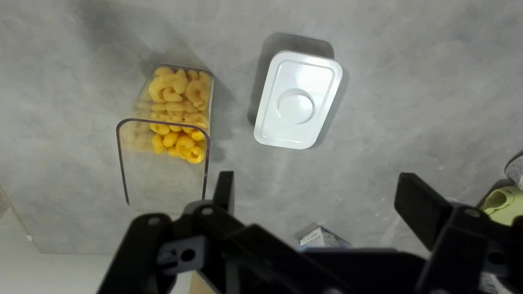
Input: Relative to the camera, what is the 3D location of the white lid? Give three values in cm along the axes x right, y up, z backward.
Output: [6.0, 10.6, -43.1]
